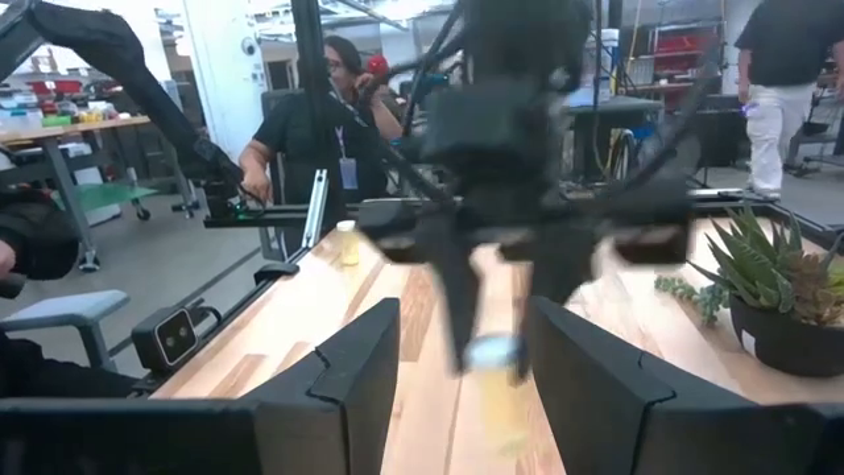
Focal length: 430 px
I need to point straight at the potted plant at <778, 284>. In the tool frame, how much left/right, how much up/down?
right: 257 mm and down: 87 mm

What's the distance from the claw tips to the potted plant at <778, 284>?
~332 mm

